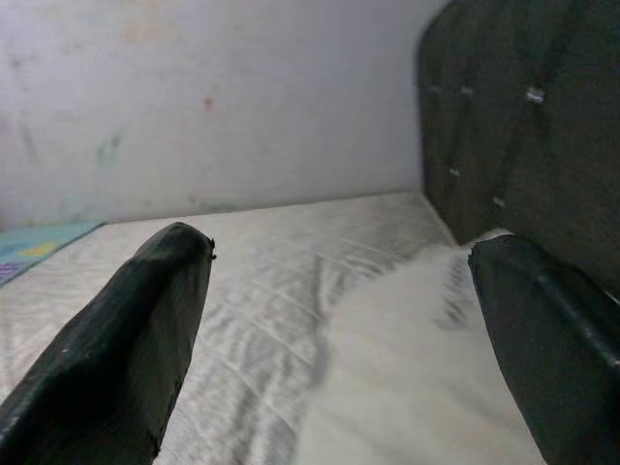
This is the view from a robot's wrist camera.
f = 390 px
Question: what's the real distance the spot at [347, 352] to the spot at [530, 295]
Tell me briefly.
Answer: About 36.4 centimeters apart.

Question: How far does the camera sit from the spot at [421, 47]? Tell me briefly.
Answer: Somewhere near 111.4 centimeters.

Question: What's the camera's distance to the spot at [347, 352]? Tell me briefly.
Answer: Close to 42.1 centimeters.

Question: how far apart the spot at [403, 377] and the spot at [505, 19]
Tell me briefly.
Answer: Around 51.4 centimeters, point to point.

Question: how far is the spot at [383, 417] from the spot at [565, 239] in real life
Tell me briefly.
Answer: Around 29.9 centimeters, point to point.

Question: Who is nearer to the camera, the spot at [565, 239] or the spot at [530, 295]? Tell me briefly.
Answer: The spot at [530, 295], I think.

